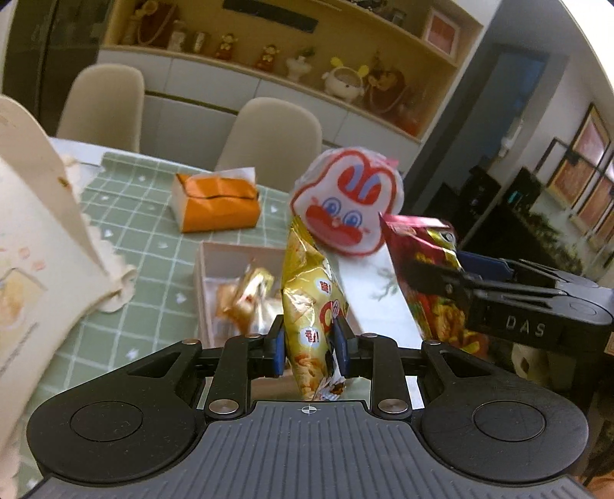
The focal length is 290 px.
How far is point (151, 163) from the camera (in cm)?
52.7
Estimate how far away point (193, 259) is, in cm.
42.9
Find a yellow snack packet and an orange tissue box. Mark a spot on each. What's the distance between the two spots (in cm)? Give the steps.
Yellow snack packet: pixel (312, 297), depth ≈ 13.7 cm
Orange tissue box: pixel (203, 203), depth ≈ 44.5 cm
Gap across the image ≈ 20.1 cm
Depth gap = 44.5 - 13.7 = 30.8 cm
Distance = sqrt(gap across the image^2 + depth gap^2) = sqrt(20.1^2 + 30.8^2) = 36.8 cm
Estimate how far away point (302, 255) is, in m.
0.15
